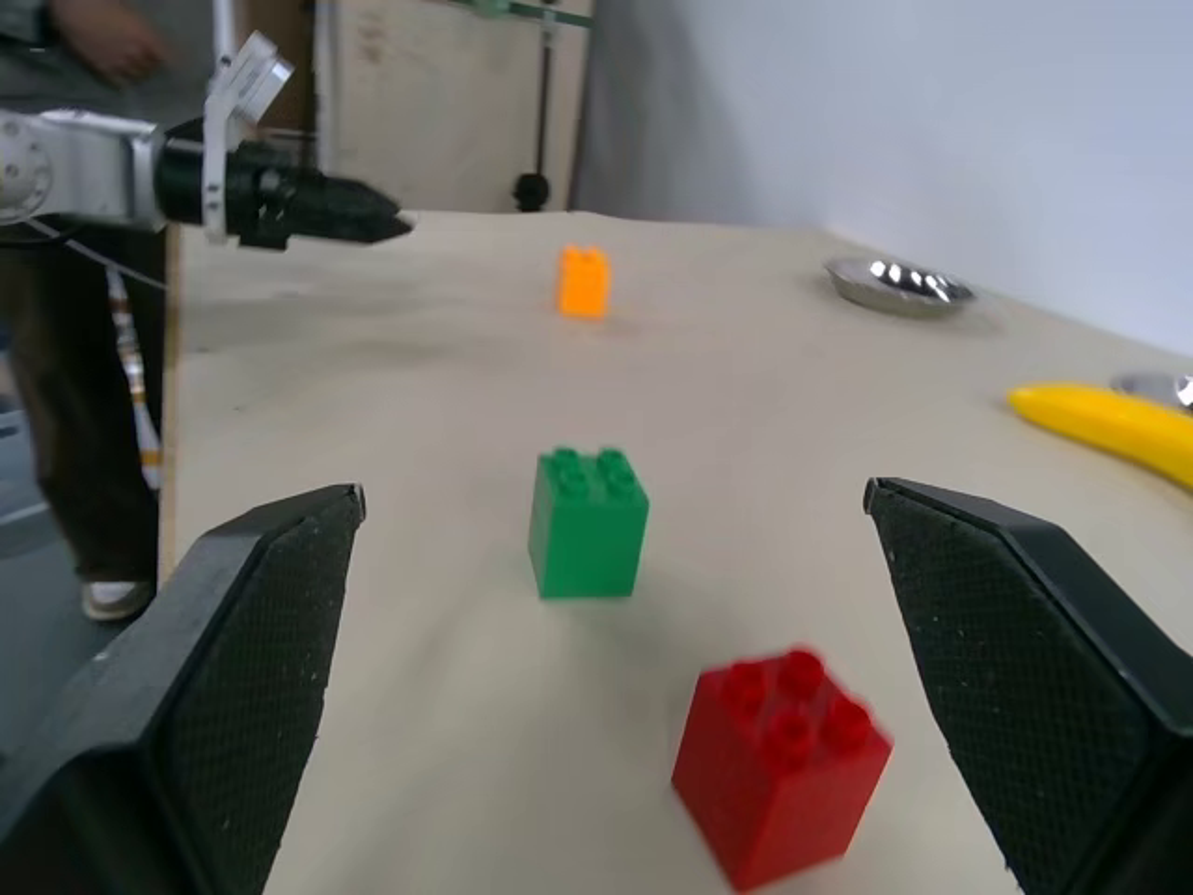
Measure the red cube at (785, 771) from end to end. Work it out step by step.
True size ≈ 5.1 cm
Endpoints: (725, 666), (834, 857)
Apparent size = sqrt((834 - 725)^2 + (857 - 666)^2) = 220 px
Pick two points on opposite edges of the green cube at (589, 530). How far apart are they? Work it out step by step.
True size ≈ 4.9 cm
Endpoints: (589, 454), (589, 597)
Apparent size = 597 - 454 = 143 px
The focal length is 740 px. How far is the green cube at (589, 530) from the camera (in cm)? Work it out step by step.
Depth = focal length * true size / apparent size = 740 * 4.9 / 143 = 25.4 cm
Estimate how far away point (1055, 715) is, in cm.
6.6
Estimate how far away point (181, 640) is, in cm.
6.2
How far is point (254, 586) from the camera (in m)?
0.070
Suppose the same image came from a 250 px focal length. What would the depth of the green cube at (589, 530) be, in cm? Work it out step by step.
Depth = focal length * true size / apparent size = 250 * 4.9 / 143 = 8.6 cm
